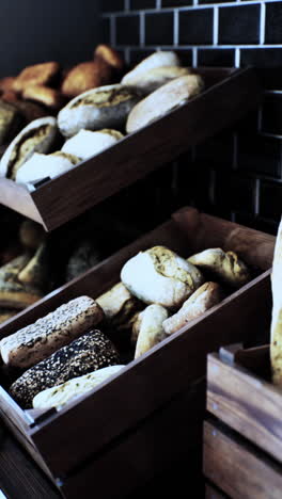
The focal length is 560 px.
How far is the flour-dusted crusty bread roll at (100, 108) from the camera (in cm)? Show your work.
Edges: (59, 111), (143, 96)
True span ~ 20.5 cm
Apparent span = sqrt((143 - 59)**2 + (111 - 96)**2) = 85 px
Distance = focal length * true span / apparent span = 560 * 20.5 / 85 = 135.1 cm
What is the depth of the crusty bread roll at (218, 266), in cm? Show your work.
Edges: (197, 253), (249, 279)
True span ~ 12.1 cm
Apparent span = sqrt((249 - 197)**2 + (279 - 253)**2) = 58 px
Distance = focal length * true span / apparent span = 560 * 12.1 / 58 = 116.8 cm
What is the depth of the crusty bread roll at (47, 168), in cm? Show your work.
Edges: (15, 179), (80, 158)
True span ~ 15.1 cm
Apparent span = sqrt((80 - 15)**2 + (179 - 158)**2) = 68 px
Distance = focal length * true span / apparent span = 560 * 15.1 / 68 = 124.4 cm
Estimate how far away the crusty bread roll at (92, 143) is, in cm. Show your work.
Edges: (61, 150), (124, 136)
True span ~ 14.4 cm
Apparent span = sqrt((124 - 61)**2 + (150 - 136)**2) = 65 px
Distance = focal length * true span / apparent span = 560 * 14.4 / 65 = 124.1 cm
